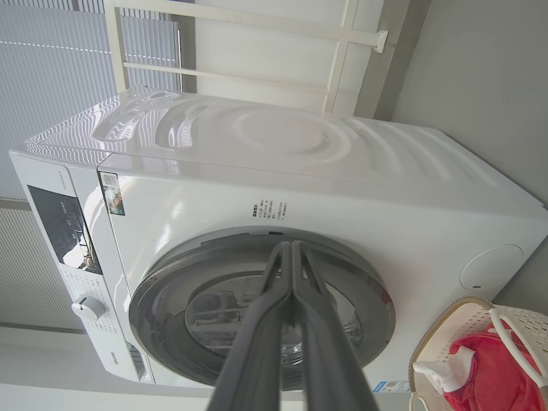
Q1. Could you figure out which of the door @ [157, 303] and the point at [123, 363] is farther away?
A: the door @ [157, 303]
B: the point at [123, 363]
A1. B: the point at [123, 363]

Q2. Is the point at [507, 228] nearer than 0.2m to the camera or not?
A: Yes
B: No
A2. B: No

Q3. Which is closer to where the photo was taken from, the point at [381, 362] or the point at [303, 19]?
A: the point at [303, 19]
B: the point at [381, 362]
A3. B: the point at [381, 362]

